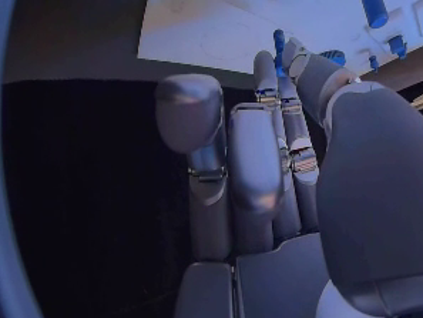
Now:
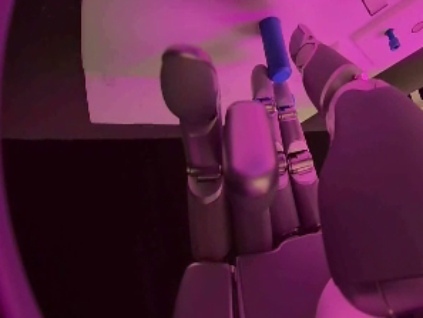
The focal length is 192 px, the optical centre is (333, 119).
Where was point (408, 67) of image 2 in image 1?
out of view
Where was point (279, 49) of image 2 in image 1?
out of view
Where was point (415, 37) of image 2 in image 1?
out of view
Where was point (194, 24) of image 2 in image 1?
out of view
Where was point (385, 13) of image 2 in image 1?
out of view
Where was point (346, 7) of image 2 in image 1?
out of view
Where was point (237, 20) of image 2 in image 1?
out of view
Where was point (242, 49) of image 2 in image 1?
out of view
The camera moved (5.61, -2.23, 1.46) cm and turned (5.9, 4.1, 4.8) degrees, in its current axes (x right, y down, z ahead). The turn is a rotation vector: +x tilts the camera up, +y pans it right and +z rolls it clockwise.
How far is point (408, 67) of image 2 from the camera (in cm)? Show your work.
In image 1: out of view, so can't triangulate
Depth by eye: about 41.0 cm
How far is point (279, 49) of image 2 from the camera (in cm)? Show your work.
In image 1: out of view, so can't triangulate
Depth by eye: about 12.4 cm
